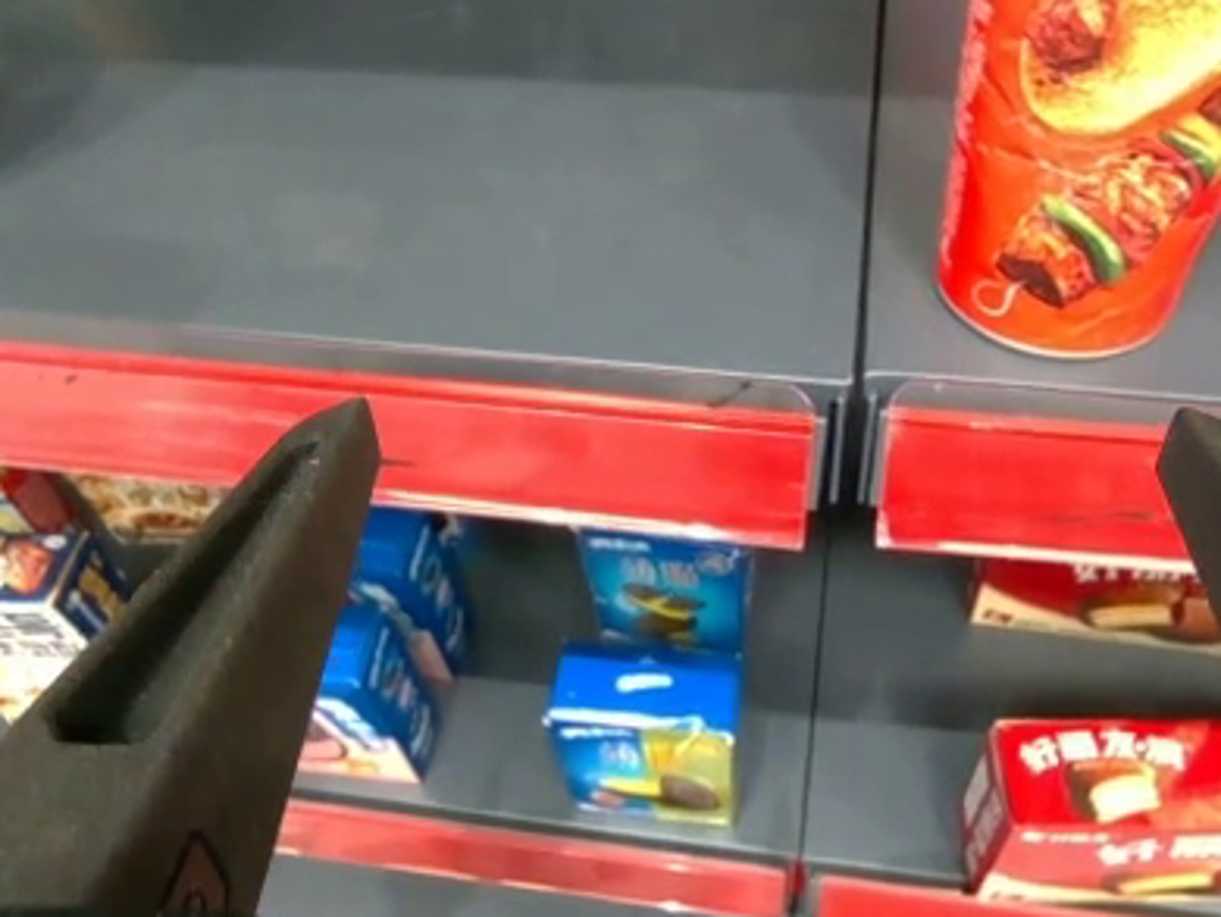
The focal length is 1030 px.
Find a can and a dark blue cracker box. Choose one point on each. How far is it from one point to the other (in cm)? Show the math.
Can: at (1141, 1), depth: about 19.7 cm
Dark blue cracker box: at (649, 702), depth: about 49.7 cm
Gap across the image: about 23.3 cm
Depth gap = 49.7 - 19.7 = 30.0 cm
Total distance = sqrt(gap across the image^2 + depth gap^2) = sqrt(23.3^2 + 30.0^2) = 38.0 cm
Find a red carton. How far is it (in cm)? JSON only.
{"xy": [1122, 809], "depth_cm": 48.6}
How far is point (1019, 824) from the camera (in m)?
0.49
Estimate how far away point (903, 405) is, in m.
0.27
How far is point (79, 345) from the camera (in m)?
0.30
